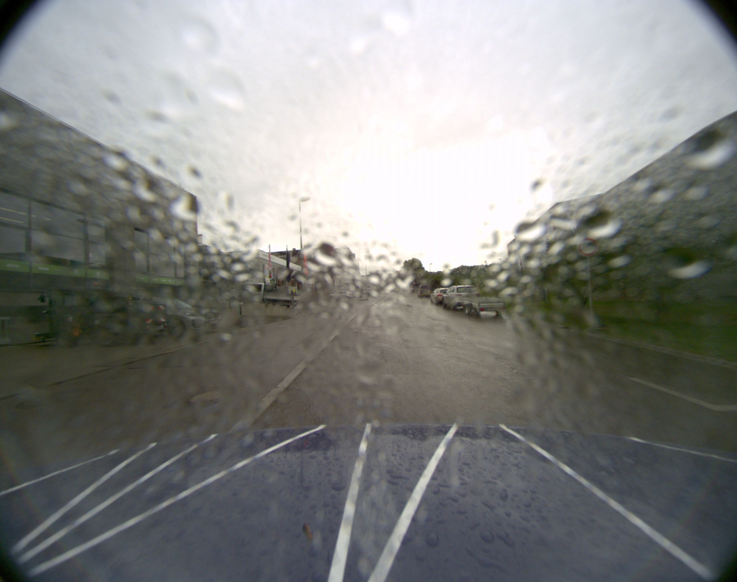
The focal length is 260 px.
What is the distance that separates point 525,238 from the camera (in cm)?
3702

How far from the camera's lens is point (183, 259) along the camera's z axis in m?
17.3

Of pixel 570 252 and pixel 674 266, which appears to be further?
pixel 570 252

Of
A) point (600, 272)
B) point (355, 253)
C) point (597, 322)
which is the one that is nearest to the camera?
point (600, 272)

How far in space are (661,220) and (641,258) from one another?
4.27ft

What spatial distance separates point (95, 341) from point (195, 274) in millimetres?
10101

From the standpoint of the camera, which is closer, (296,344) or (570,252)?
(296,344)

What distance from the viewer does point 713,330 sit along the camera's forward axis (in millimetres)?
7606

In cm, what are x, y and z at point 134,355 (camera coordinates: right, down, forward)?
(-703, 183, 770)

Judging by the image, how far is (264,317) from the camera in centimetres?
1723

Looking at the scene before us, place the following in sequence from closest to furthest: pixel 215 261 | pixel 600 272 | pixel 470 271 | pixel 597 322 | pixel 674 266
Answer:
1. pixel 674 266
2. pixel 600 272
3. pixel 597 322
4. pixel 470 271
5. pixel 215 261

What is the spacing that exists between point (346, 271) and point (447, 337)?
53.2m

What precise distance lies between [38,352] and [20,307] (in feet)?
8.13

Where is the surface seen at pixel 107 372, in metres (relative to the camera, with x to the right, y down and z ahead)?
(-6.15, 1.85, 6.06)

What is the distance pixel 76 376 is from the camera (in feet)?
18.9

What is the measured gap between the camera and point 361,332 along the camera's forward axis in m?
10.5

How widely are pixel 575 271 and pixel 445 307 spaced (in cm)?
1058

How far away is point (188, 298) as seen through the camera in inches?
668

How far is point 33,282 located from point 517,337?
17772 mm

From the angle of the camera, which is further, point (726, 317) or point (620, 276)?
point (726, 317)

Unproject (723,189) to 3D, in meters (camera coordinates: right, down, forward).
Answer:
(15.37, -4.53, 11.25)

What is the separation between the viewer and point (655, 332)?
777 centimetres

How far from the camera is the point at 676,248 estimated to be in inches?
316
